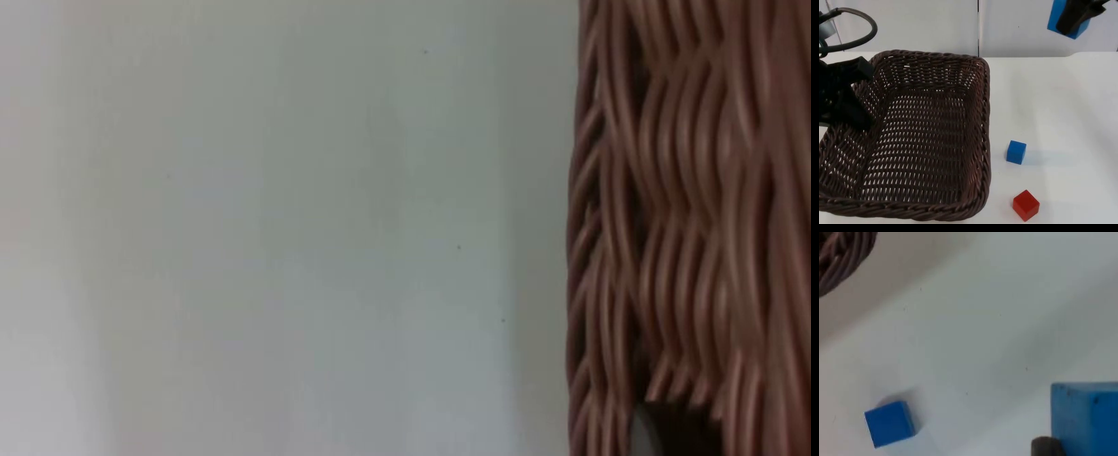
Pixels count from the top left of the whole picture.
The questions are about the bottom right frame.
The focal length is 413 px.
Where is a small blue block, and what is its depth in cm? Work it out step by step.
Location: (890, 424)
Edges: (869, 429), (911, 416)
Span in pixels = √((911 − 869)² + (429 − 416)²) = 44 px
Real span ≈ 3.2 cm
Distance from the camera = focal length × real span ÷ span in pixels = 413 × 3.2 ÷ 44 = 30.0 cm
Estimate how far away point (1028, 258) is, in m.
0.359
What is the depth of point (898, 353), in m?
0.345
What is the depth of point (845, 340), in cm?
34.5
